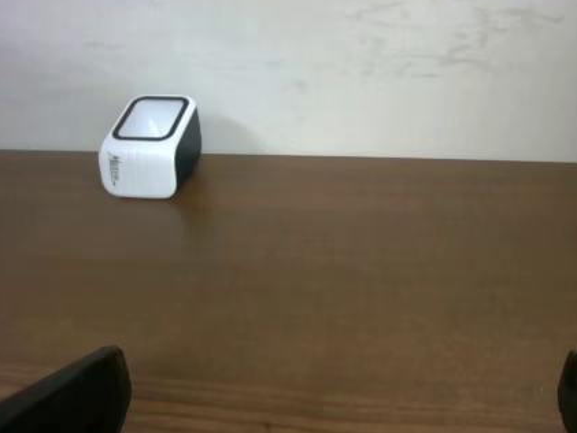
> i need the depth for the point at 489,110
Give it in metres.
around 0.561 metres
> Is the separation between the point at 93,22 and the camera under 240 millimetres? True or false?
false
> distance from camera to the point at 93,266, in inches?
around 16.9 inches
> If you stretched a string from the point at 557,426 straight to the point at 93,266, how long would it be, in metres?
around 0.390 metres
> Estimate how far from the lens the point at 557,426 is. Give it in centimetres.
around 25.3 centimetres
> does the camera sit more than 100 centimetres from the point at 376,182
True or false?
false
